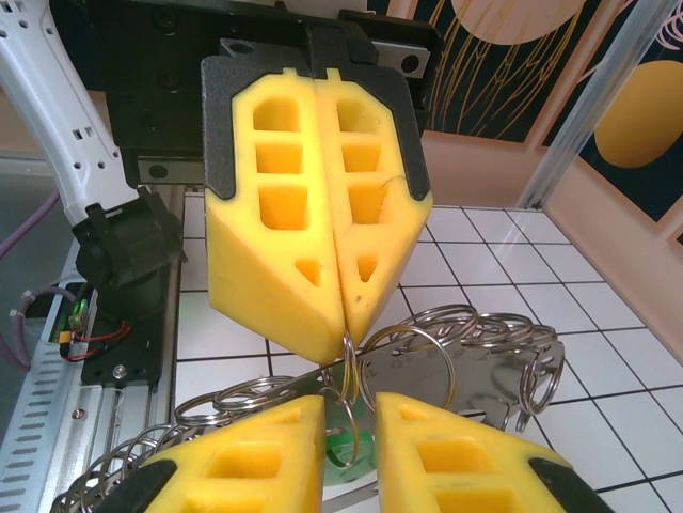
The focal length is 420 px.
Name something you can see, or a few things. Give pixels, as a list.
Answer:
- keyring (347, 358)
- pale-green key (344, 447)

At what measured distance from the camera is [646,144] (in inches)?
28.02

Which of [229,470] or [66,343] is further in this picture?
[66,343]

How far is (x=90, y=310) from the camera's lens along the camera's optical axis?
0.46 metres

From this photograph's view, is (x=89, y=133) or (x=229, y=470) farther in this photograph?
(x=89, y=133)

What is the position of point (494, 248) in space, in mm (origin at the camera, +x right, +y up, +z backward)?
(268, 22, -735)

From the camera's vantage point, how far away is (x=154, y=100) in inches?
4.68

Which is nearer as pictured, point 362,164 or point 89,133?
point 362,164

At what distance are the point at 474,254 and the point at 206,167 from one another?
670 mm

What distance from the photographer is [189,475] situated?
0.201 feet

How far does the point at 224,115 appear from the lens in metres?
0.09

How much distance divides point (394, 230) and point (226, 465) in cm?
5.5

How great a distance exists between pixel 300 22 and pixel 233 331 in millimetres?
419

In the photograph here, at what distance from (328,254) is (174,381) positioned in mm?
407

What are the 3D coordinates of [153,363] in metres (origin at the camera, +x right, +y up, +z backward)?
(-0.192, -0.105, -0.429)

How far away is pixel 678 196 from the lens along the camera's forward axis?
66.4 cm

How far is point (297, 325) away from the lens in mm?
87

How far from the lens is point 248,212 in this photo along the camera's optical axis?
83 millimetres
